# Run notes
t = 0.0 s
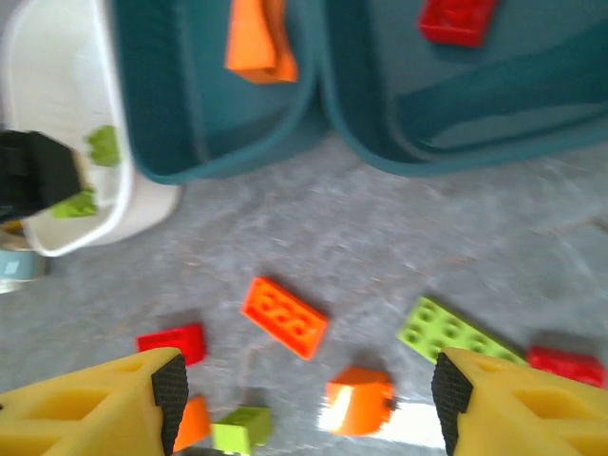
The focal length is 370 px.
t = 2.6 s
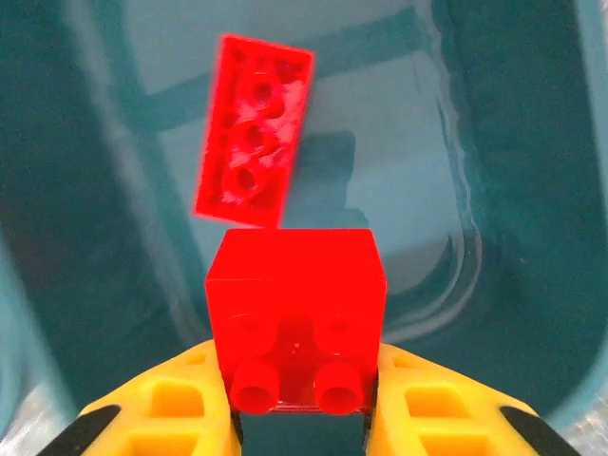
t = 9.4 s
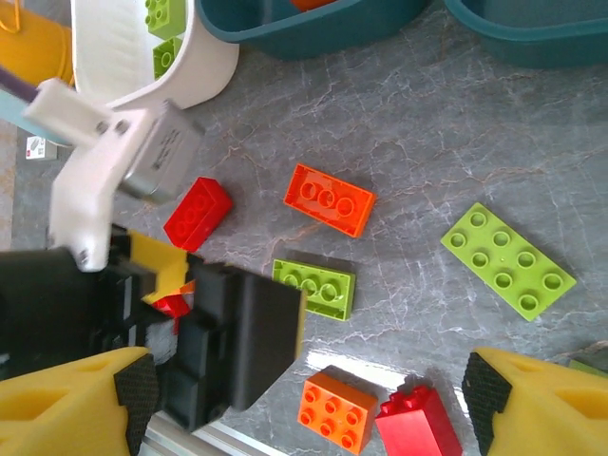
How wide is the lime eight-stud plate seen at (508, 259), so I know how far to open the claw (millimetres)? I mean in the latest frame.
Maybe 31 millimetres.

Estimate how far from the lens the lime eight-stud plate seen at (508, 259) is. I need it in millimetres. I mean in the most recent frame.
That's 201 millimetres.

